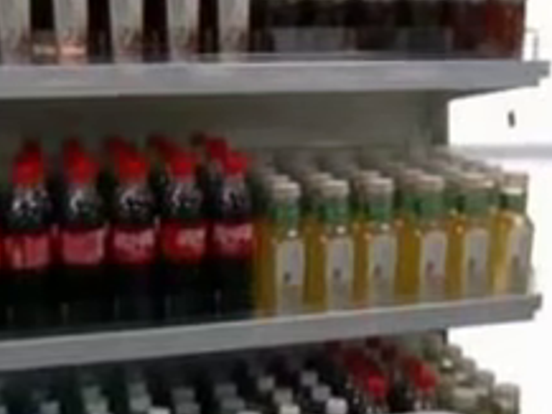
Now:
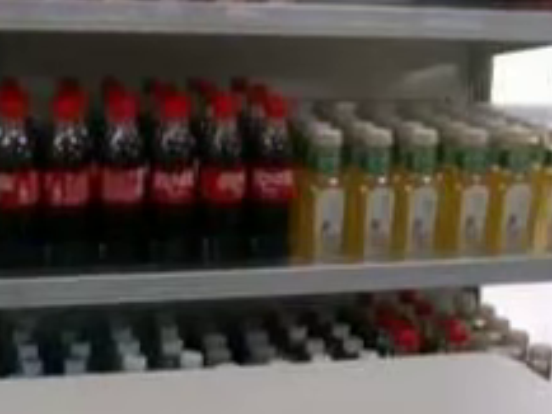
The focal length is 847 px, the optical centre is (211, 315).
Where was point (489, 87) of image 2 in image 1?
[446, 131]
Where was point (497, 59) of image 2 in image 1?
[451, 105]
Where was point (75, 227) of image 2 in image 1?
[37, 289]
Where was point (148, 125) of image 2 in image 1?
[108, 185]
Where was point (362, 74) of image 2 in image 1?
[319, 125]
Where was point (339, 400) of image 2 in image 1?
out of view
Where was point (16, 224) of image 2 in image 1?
out of view
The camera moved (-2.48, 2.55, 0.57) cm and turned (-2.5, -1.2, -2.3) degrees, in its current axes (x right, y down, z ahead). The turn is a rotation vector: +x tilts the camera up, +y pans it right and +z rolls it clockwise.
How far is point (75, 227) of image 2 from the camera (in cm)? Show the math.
Match in image 1: (37, 289)
Lens distortion: small
With the camera's turn undone = (37, 289) rotated by (2.5, 1.2, 2.3) degrees = (57, 246)
Shift in y = 246 - 227 = 19 px
Pixels from centre = 246 - 315 = -69 px
Depth = (focal length × move down - pixels from centre × move ahead) / shift = (847 × 2.55 - (-69) × 0.57) / 19 = (2159.85 - (-39.33)) / 19 = 2199.18 / 19 = 115.7 cm
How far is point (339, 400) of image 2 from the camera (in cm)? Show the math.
Match in image 1: out of view, so can't triangulate
Estimated depth ≈ 60.2 cm
